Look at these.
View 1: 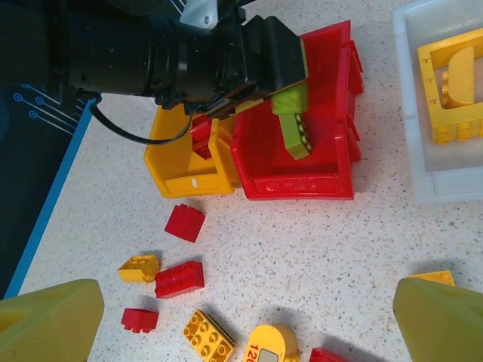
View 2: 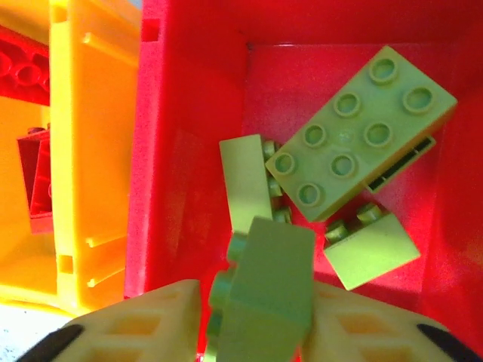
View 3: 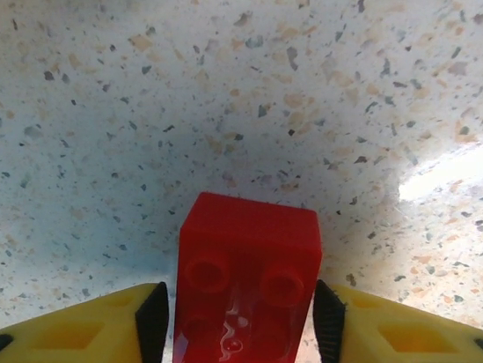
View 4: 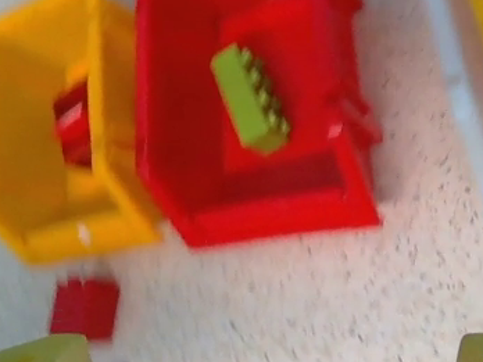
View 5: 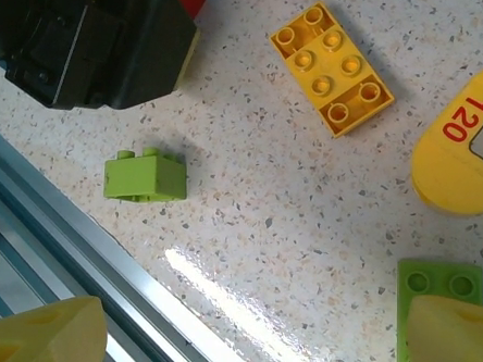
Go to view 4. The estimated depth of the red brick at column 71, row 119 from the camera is 38 cm.
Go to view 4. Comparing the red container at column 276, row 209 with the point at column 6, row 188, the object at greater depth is the point at column 6, row 188.
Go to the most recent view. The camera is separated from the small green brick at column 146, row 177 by 21 cm.
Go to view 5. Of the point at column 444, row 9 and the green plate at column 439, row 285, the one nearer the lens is the green plate at column 439, row 285.
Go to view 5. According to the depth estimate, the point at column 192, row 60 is 25 cm from the camera.
